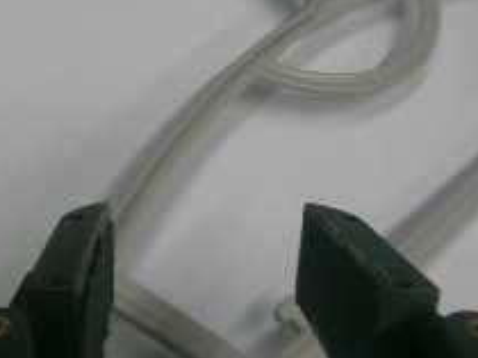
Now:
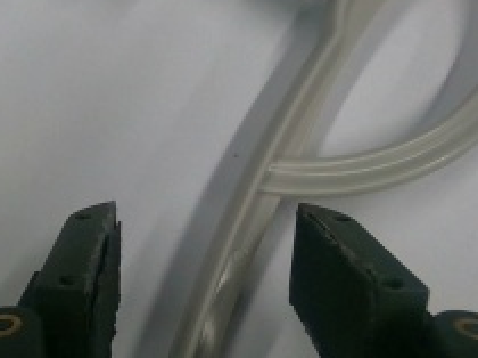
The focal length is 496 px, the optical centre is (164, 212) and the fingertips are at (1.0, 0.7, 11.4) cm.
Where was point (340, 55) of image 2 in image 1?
[306, 23]
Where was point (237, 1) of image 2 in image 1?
out of view
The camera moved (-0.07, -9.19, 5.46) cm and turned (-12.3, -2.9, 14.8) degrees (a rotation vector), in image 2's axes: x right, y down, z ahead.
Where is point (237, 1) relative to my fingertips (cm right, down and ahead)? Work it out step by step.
Match in image 1: out of view, so can't triangulate
Depth by eye ≈ 14.6 cm
Right of the camera = (x - centre x) · depth / focal length = (237 - 164) · 14.6 / 496 = 2.1 cm
Down from the camera = (y - centre y) · depth / focal length = (1 - 212) · 14.6 / 496 = -6.2 cm
Offset = (right, down, depth) - fingertips = (2.1, -6.2, 14.6) - (1.0, 0.7, 11.4) = (1.1, -6.9, 3.2) cm
Would closing now pinch that exact spot? no
